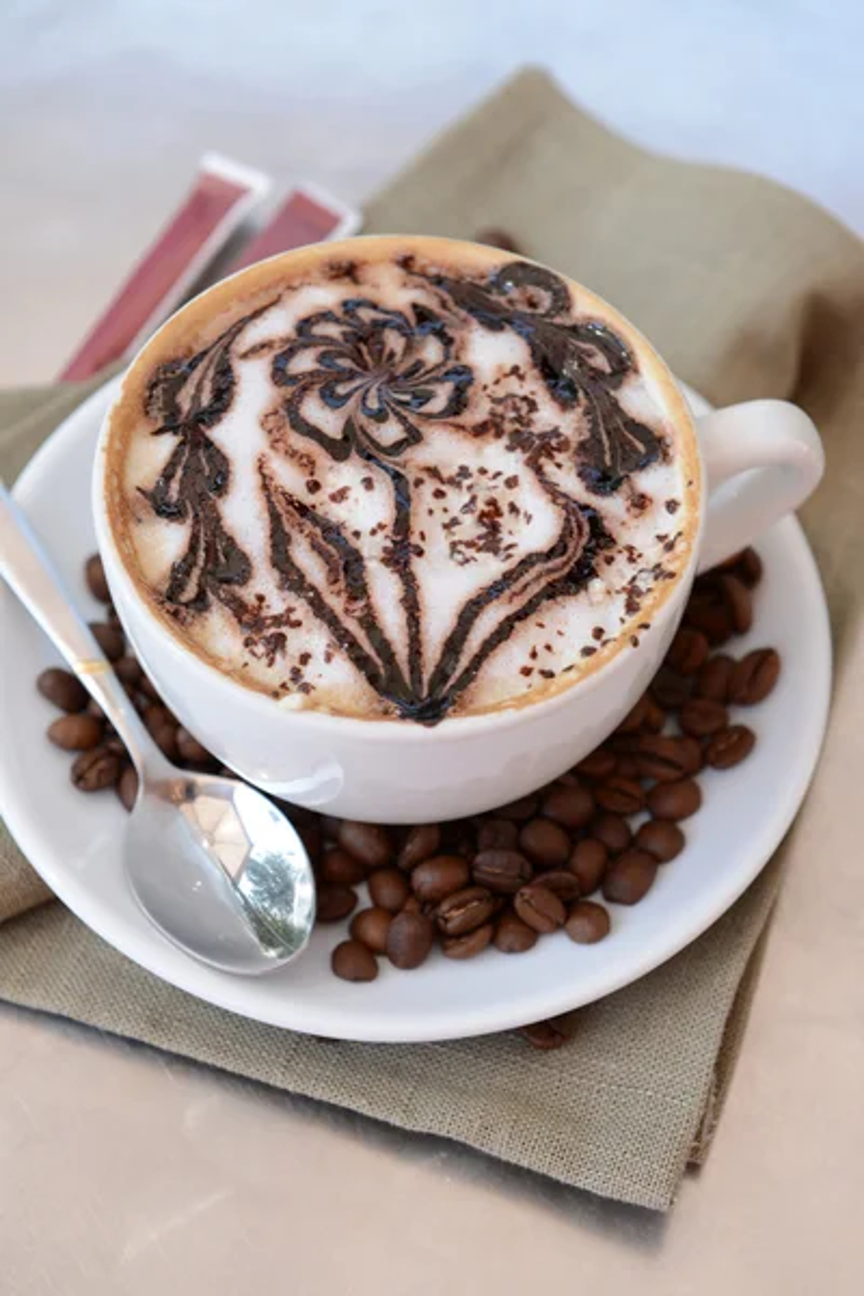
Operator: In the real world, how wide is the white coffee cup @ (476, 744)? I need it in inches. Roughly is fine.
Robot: 4 inches.
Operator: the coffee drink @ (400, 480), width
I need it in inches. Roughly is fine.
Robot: 4 inches.
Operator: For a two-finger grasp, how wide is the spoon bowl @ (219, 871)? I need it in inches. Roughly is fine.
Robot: 1 inch.
